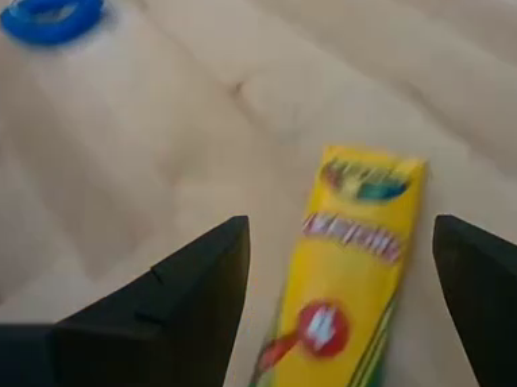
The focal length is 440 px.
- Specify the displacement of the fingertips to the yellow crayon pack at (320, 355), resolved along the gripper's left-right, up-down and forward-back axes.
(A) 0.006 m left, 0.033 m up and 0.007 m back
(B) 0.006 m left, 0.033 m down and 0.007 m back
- B
